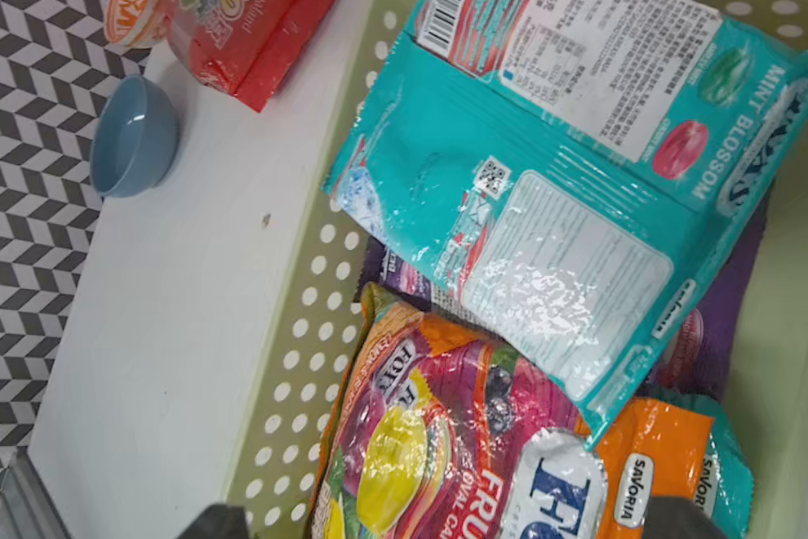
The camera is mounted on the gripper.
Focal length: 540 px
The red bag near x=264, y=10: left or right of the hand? left
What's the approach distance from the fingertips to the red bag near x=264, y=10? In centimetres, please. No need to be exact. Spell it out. thirty-seven centimetres
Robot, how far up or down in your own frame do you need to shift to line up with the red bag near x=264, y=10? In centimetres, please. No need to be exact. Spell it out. up three centimetres
